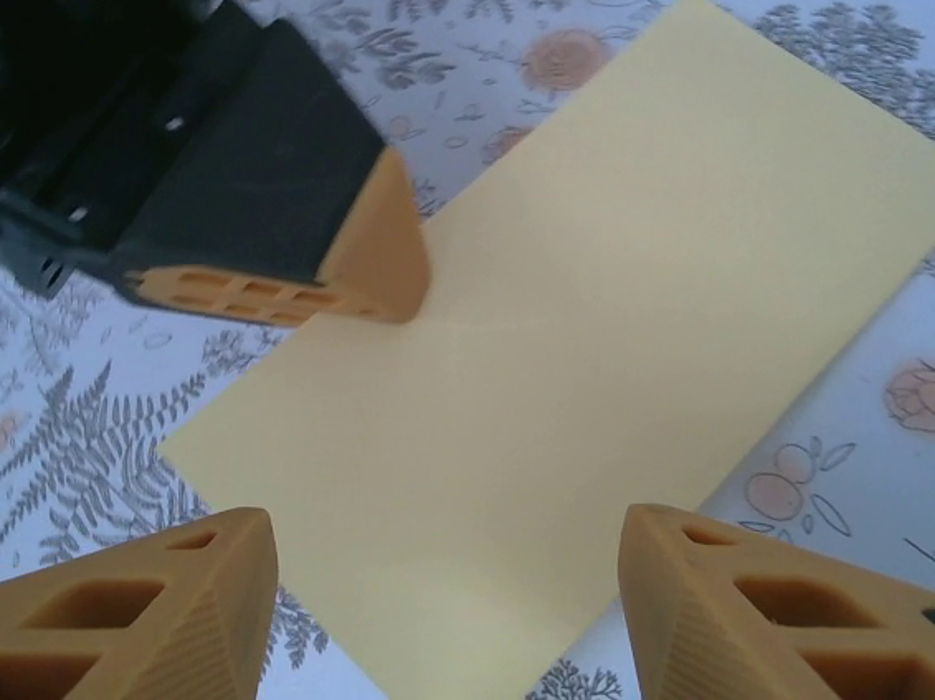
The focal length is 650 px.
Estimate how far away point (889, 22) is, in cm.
19.9
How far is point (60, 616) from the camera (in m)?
0.07
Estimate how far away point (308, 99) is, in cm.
13.4
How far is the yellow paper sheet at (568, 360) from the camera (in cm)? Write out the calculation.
Physical size ≈ 21.9 cm
Edges: (306, 604), (856, 95)
Size in the image = √((856 − 306)² + (604 − 95)²) = 749 px
Distance = focal length × physical size ÷ size in the image = 650 × 21.9 ÷ 749 = 19.0 cm
